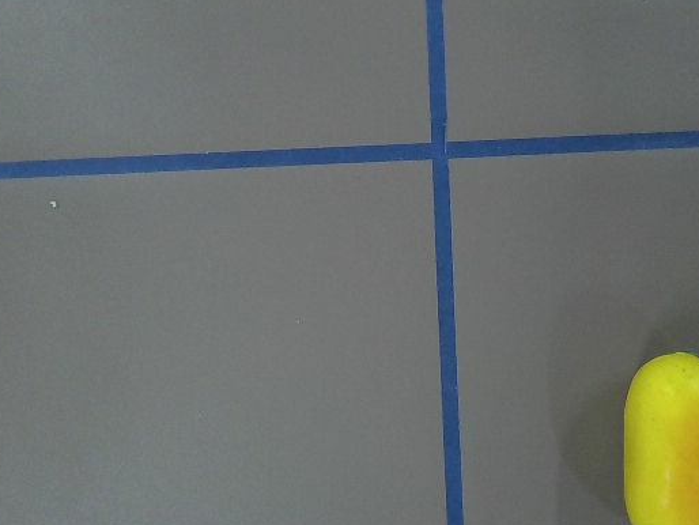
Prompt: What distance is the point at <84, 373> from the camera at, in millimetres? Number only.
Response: 386

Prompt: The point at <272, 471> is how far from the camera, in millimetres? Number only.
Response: 380

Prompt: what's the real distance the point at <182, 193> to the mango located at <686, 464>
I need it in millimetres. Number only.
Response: 317

